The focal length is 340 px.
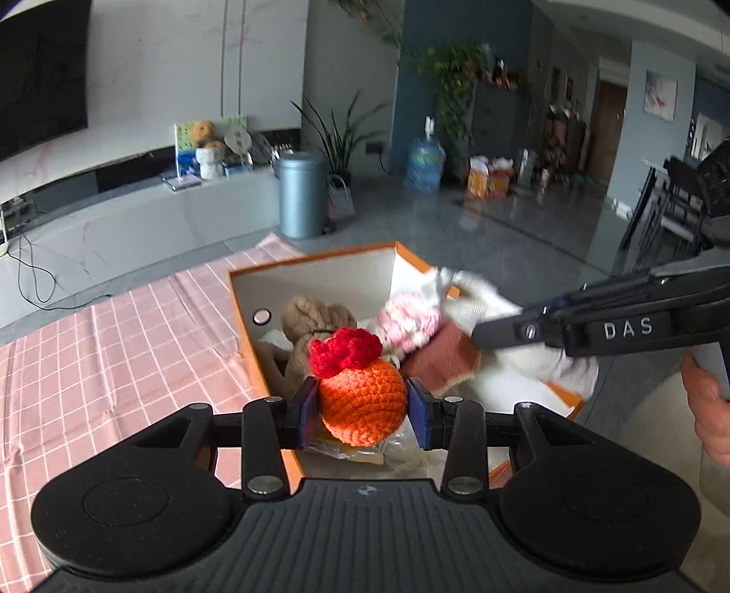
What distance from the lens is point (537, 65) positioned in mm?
2779

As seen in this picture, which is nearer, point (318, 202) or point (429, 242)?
point (318, 202)

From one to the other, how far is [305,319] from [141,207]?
133.5 centimetres

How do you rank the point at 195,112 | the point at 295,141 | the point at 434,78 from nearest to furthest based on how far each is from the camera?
1. the point at 195,112
2. the point at 295,141
3. the point at 434,78

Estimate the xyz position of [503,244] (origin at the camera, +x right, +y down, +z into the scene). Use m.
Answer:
(0.787, -0.345, 1.815)

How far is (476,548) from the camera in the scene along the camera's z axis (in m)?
0.044

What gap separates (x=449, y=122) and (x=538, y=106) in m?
1.830

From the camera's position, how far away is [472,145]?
238.9 centimetres

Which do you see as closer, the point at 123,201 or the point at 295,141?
the point at 123,201

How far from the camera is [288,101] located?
161.3cm

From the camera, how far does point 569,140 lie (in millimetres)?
3661

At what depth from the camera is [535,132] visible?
3191mm

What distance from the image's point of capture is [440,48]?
2038 millimetres

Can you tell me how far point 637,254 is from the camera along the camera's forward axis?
203.5 cm

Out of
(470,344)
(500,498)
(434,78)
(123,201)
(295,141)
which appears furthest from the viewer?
(434,78)

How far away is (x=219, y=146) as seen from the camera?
1364 mm

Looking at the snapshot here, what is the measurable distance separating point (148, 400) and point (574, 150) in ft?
17.328

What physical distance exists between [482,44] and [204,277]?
3.067m

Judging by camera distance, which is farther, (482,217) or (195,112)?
(482,217)

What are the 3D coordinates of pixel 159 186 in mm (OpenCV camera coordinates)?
(-1000, -570, 1344)

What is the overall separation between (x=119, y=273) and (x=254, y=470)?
1.592 metres

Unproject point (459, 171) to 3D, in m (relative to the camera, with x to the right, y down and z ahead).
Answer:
(0.750, -1.081, 2.533)

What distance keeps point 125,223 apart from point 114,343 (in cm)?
111.4
